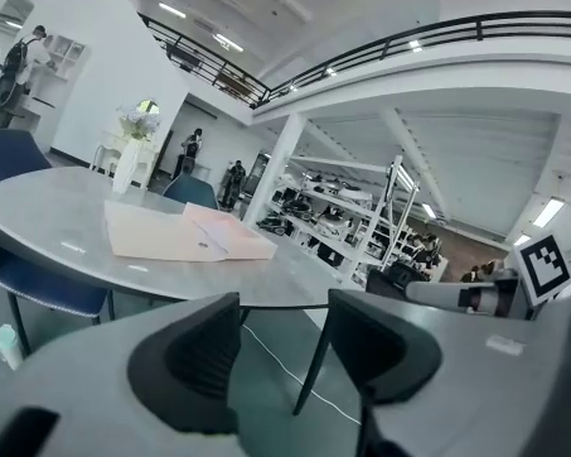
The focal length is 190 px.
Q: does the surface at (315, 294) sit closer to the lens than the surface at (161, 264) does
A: No.
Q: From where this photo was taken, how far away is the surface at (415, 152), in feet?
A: About 8.6 ft.
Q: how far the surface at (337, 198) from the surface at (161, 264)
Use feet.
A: About 6.2 ft.
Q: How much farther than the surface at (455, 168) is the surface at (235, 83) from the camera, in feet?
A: About 5.9 ft.
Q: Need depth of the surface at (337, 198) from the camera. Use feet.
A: About 6.7 ft.
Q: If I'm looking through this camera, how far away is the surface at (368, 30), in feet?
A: About 8.7 ft.
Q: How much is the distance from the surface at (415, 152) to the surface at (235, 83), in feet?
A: About 16.3 ft.
